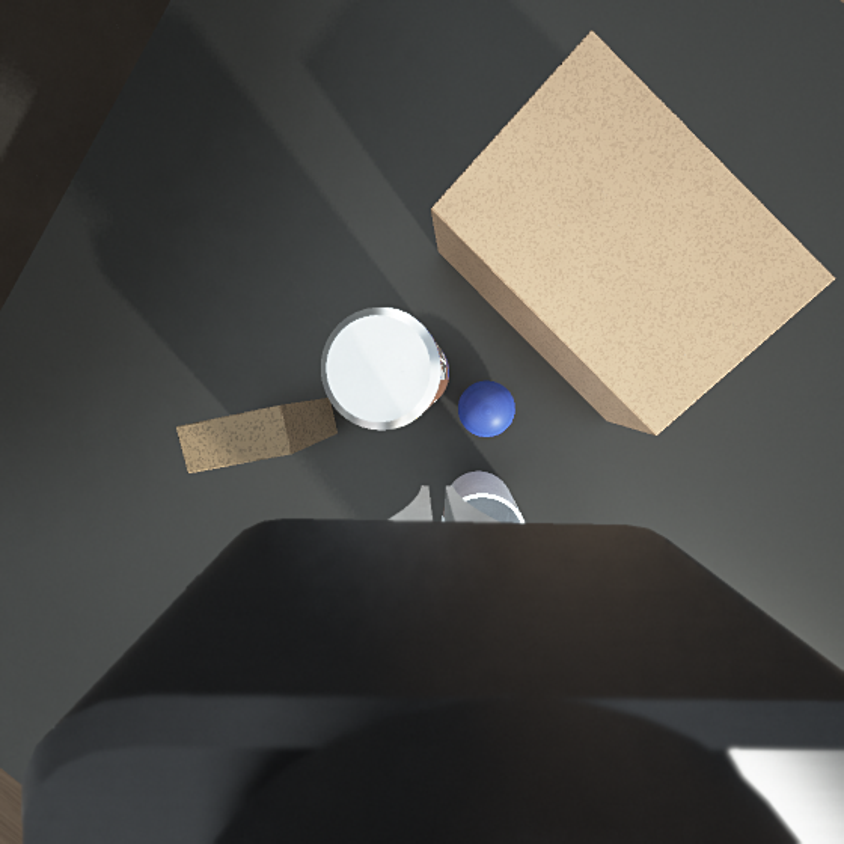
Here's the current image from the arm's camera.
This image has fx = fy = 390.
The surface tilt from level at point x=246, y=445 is 0 deg.
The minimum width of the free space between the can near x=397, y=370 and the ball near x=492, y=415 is 1.2 cm.
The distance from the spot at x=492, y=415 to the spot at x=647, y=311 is 10.4 cm.
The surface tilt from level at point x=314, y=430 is 90 deg.
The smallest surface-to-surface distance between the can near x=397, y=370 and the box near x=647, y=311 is 4.8 cm.
